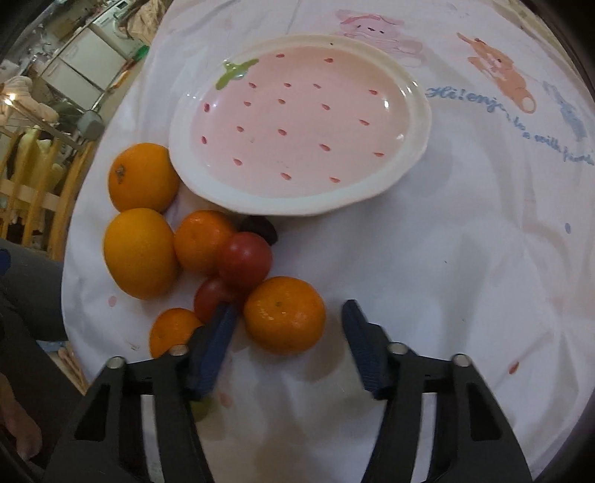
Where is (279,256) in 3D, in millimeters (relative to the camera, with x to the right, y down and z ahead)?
(-6, 5, 140)

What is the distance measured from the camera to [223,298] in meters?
0.12

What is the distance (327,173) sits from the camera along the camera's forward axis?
14.3 cm

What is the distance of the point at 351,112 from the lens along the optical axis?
6.08 inches

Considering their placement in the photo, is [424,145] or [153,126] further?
[153,126]

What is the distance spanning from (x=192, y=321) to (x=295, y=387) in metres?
0.07

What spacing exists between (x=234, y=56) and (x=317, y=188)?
171mm

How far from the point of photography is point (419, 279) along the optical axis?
11.5 cm

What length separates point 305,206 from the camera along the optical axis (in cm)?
11.6

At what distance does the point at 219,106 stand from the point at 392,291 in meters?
0.20

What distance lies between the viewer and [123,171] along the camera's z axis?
128mm

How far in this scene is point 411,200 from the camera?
0.13 metres

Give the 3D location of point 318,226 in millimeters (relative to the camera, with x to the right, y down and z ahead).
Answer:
(18, -13, 138)

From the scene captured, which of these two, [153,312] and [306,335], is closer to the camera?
[306,335]

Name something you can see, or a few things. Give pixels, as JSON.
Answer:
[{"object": "wooden chair", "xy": [44, 199]}]

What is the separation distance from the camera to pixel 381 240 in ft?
0.42

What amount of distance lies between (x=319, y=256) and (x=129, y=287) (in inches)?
4.74

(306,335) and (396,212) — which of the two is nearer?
(306,335)
